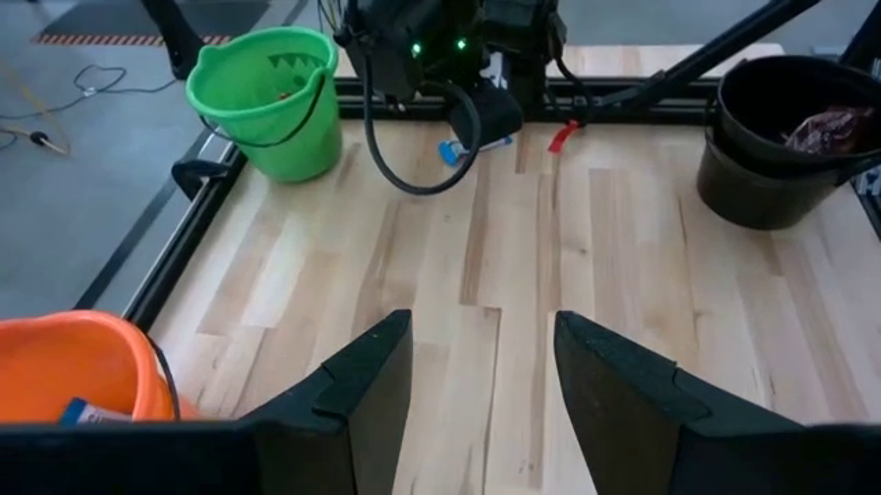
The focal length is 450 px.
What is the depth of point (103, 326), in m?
0.31
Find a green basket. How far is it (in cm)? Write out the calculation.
Pixel: (262, 77)
Opposite edges: (258, 30), (268, 175)
Span in the image = √((268 − 258)² + (175 − 30)²) = 145 px
Real span ≈ 17.6 cm
Depth = focal length × real span / span in the image = 450 × 17.6 / 145 = 54.6 cm
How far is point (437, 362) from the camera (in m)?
0.41
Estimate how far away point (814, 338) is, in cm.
38.4
